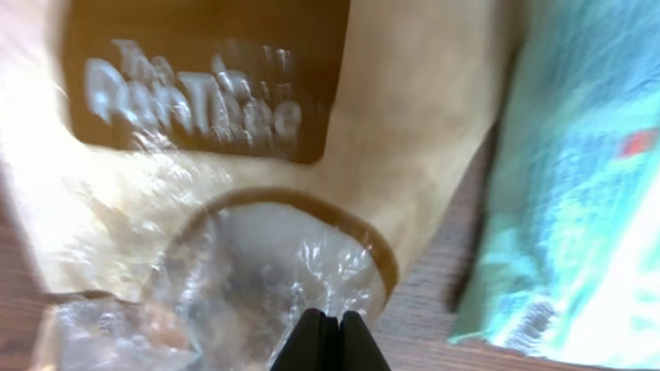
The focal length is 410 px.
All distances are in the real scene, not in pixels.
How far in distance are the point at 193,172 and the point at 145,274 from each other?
5.0 centimetres

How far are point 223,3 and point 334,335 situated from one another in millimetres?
92

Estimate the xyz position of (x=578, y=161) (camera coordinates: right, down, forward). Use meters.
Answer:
(0.055, -0.005, 0.089)

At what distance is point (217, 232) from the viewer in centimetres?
14.2

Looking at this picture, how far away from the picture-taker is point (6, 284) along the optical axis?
0.176 metres

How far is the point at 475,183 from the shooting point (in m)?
0.123

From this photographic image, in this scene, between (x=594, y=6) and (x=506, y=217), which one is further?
(x=506, y=217)

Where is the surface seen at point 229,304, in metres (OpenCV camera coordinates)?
(-0.036, 0.043, 0.147)

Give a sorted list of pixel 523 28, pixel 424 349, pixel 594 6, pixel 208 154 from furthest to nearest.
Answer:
1. pixel 424 349
2. pixel 208 154
3. pixel 523 28
4. pixel 594 6

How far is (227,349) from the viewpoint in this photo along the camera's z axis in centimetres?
14.9

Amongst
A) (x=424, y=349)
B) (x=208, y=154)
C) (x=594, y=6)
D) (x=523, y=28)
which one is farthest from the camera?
(x=424, y=349)

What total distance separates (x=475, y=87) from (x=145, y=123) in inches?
3.99

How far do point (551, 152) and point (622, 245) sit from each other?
0.102 ft

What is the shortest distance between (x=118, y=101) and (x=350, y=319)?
3.96 inches

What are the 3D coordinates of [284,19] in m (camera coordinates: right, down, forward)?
(-0.012, -0.046, 0.112)

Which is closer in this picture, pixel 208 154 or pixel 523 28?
pixel 523 28

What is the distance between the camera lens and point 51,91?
134 millimetres

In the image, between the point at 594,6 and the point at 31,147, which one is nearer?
the point at 594,6

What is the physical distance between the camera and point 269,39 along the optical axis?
11.4 centimetres

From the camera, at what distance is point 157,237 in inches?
5.85

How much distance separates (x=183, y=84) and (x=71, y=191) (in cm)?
6.5

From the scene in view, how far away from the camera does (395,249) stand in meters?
0.135

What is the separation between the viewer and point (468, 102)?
11.2 centimetres
